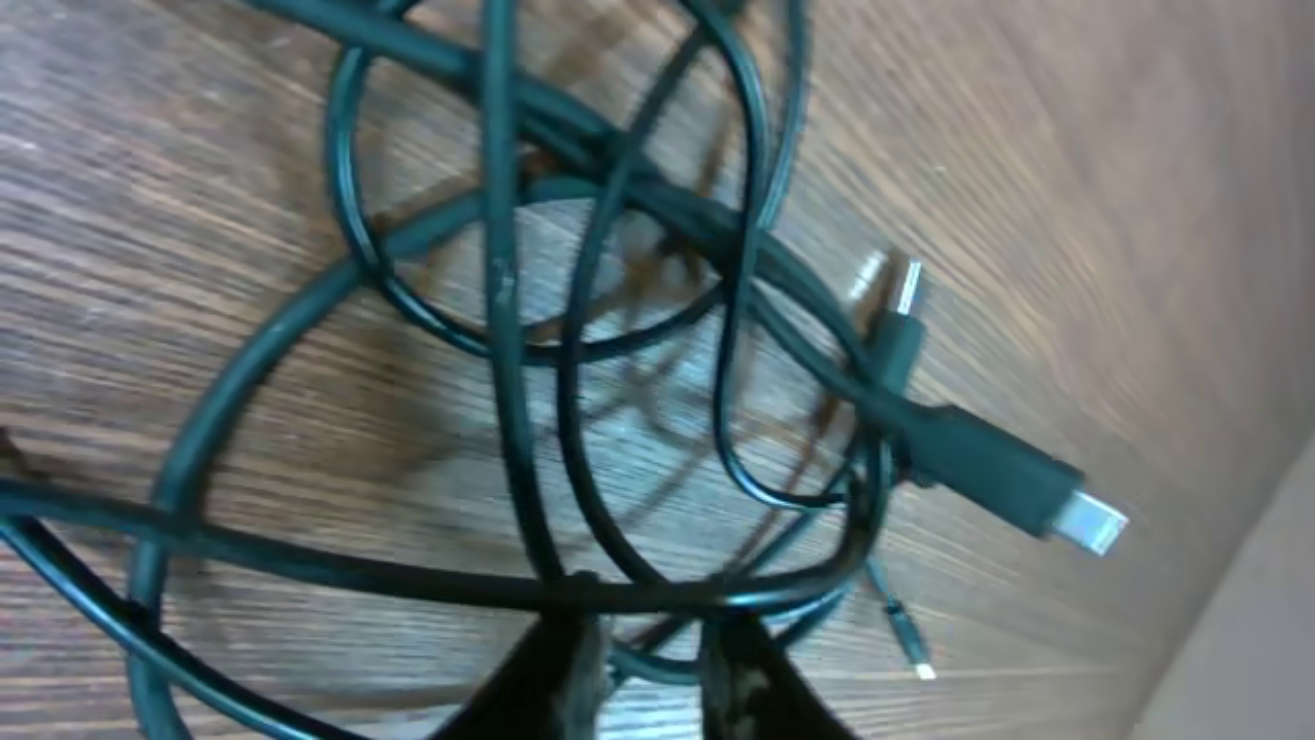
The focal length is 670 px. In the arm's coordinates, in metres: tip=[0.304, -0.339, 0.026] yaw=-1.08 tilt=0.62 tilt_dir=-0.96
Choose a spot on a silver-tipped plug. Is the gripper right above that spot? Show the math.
Silver-tipped plug: pixel (1022, 490)
Where the gripper would land: (559, 513)
Offset right in the picture ≈ 0.050 m
Offset up in the picture ≈ 0.015 m
Picture right, in the arm's axes = (cos(yaw), sin(yaw)) = (cos(-1.08), sin(-1.08)) = (0.471, -0.882)
Picture up, in the arm's axes = (-sin(yaw), cos(yaw)) = (0.882, 0.471)
Move = offset right * picture right + offset up * picture up = 0.050 * (0.471, -0.882) + 0.015 * (0.882, 0.471) = (0.037, -0.037) m
Goal = tip + move = (0.304, -0.339) + (0.037, -0.037) = (0.341, -0.376) m
Length of the move = sqrt(0.037^2 + (-0.037)^2) = 0.052 m
Lined up (within 0.02 m)? 0.052 >= 0.02, so no
